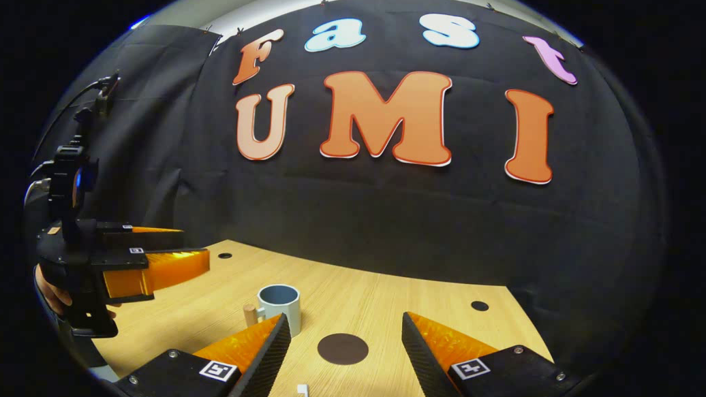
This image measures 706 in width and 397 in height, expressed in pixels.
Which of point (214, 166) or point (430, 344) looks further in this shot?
point (214, 166)

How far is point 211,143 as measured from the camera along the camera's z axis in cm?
75.1

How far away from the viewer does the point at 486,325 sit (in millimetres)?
334

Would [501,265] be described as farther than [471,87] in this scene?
Yes

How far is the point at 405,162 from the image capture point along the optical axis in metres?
0.535

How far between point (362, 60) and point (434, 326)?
0.686 meters

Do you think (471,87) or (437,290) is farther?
(437,290)

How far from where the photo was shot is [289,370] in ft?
0.703

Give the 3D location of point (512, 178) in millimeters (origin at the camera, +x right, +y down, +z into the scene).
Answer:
(398, -70, 438)

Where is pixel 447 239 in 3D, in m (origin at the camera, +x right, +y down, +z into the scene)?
(0.255, 0.118, 0.538)

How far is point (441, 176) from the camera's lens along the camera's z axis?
509mm

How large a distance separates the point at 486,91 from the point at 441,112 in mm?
155

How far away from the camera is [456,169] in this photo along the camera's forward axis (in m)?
0.491

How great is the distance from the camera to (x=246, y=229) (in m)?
0.793

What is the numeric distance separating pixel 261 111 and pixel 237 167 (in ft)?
0.865

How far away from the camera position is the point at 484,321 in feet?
1.146

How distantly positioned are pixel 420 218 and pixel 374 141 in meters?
0.256

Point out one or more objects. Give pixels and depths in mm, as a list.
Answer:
- coaster (342,347): 286 mm
